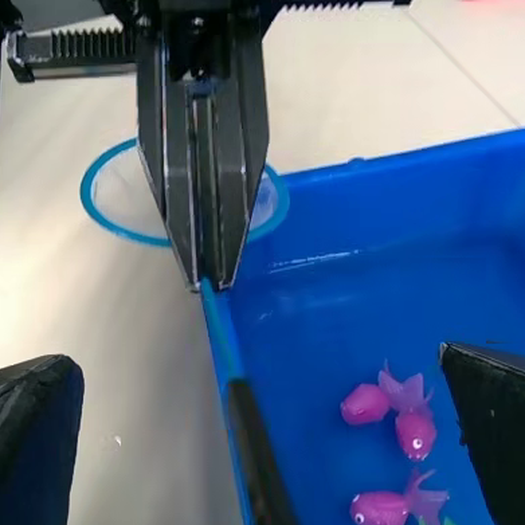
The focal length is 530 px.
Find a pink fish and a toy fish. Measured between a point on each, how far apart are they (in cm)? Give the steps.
Pink fish: at (367, 403), depth ~ 24.5 cm
Toy fish: at (382, 513), depth ~ 21.3 cm
Gap across the image ~ 4.0 cm
Depth gap = 24.5 - 21.3 = 3.2 cm
Distance = sqrt(gap across the image**2 + depth gap**2) = sqrt(4.0**2 + 3.2**2) = 5.1 cm
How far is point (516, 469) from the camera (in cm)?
7.5
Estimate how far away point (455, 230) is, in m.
0.29
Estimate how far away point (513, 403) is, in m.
0.07
